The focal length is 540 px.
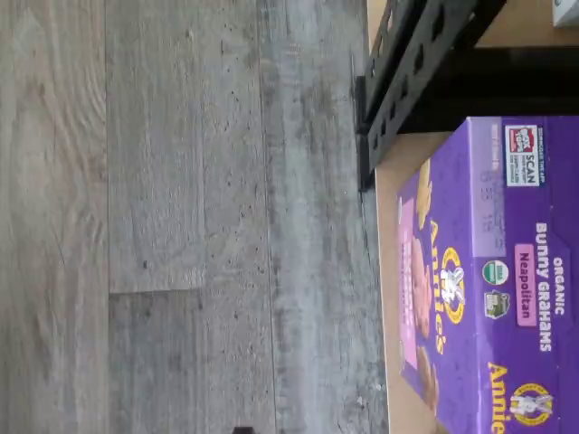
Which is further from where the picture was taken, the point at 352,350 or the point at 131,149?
the point at 131,149

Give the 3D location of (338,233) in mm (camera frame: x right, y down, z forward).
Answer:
(38, 6, 494)

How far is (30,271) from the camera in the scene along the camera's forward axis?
1.641 ft

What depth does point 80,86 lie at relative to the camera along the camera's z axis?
1.727ft

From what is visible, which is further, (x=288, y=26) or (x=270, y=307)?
(x=288, y=26)

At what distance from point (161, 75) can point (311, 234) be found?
0.692ft

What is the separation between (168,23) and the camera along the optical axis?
0.534 metres

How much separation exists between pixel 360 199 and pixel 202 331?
0.610ft

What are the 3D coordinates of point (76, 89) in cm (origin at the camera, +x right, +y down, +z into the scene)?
(-21.2, -13.1, 52.6)

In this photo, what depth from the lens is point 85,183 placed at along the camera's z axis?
511 millimetres

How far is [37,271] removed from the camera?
0.500 meters

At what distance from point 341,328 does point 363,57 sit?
254 mm

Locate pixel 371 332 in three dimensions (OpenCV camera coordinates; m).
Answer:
(0.065, 0.093, 0.482)

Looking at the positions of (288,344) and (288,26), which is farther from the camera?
(288,26)

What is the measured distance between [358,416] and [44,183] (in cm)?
35.6

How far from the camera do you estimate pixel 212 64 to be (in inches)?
20.65

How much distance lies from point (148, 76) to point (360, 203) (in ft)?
0.776

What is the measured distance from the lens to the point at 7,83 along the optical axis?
52.9 centimetres

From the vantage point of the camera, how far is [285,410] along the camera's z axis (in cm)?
47.6

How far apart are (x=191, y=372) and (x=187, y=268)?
9.2 cm

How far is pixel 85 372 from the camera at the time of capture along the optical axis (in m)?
0.486
